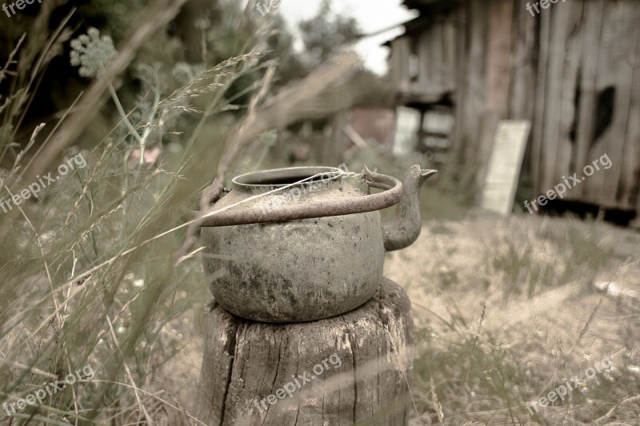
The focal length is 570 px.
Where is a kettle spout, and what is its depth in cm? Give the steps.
Pixel: (406, 212)
Edge pixels: (394, 249), (419, 166)
Span in pixels = sqrt((419 - 394)^2 + (249 - 166)^2) = 87 px
True span ≈ 9.5 cm
Distance from the camera = focal length * true span / span in pixels = 570 * 9.5 / 87 = 62.2 cm
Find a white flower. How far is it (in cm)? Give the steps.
Pixel: (92, 53)
Edge pixels: (78, 73), (103, 35)
Span in pixels = sqrt((103 - 78)^2 + (73 - 35)^2) = 45 px
True span ≈ 5.0 cm
Distance from the camera = focal length * true span / span in pixels = 570 * 5.0 / 45 = 63.3 cm
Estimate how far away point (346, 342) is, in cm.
57.6
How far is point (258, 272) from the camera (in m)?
0.546
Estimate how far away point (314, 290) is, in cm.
54.7
